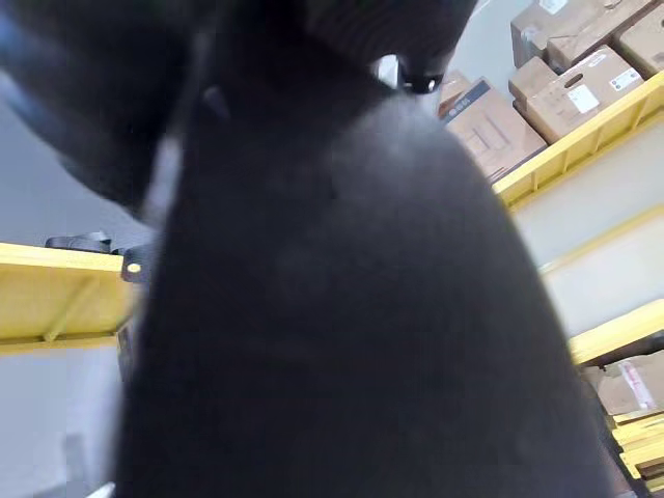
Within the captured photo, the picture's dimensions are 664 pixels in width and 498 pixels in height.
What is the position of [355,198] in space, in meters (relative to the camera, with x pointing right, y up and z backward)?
(0.007, 0.012, -0.060)

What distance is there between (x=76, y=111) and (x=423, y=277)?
8.0 cm

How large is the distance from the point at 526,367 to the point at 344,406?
3.9cm

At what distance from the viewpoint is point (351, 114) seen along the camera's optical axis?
6.7 cm

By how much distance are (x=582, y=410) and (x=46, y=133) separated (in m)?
0.132

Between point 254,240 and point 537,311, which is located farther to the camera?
point 537,311

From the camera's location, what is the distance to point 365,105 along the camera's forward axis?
0.069 m

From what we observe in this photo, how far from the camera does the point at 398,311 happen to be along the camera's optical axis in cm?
5.9

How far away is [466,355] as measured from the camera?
62 mm

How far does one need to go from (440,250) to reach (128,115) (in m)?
0.072

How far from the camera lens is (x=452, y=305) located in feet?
0.217

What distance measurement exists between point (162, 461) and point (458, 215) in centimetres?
7.3

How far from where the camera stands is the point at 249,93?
53mm

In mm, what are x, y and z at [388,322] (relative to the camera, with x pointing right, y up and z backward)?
(12, -10, -56)

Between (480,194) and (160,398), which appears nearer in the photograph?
(160,398)

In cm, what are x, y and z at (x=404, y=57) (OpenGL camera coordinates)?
(2.0, 4.8, -7.6)

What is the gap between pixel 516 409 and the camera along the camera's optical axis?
0.202 feet

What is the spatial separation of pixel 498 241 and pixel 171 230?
0.068 metres

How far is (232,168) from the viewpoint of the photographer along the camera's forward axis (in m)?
0.051

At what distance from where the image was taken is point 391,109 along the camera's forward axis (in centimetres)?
7.2

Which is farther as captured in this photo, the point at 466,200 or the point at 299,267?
the point at 466,200
